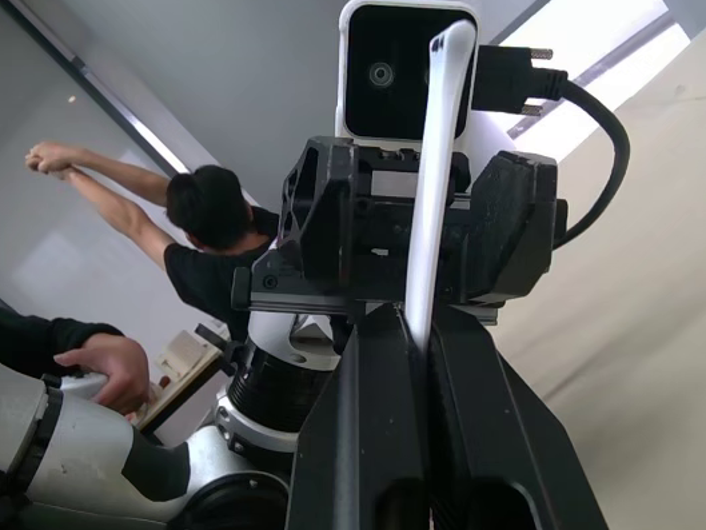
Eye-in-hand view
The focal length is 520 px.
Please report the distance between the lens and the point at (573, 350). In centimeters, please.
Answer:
32.9
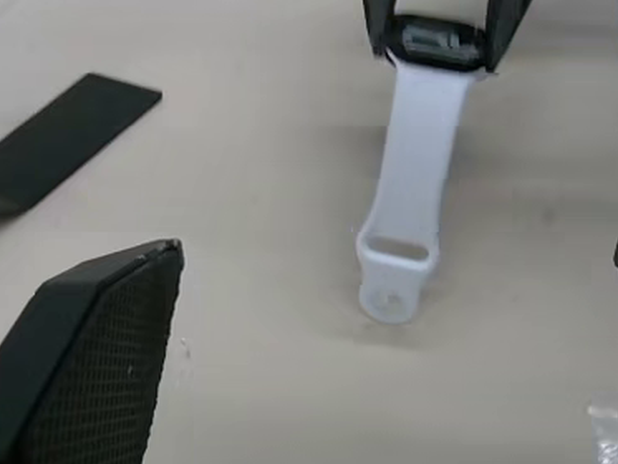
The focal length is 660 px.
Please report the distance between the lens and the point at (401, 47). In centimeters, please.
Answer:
21.4
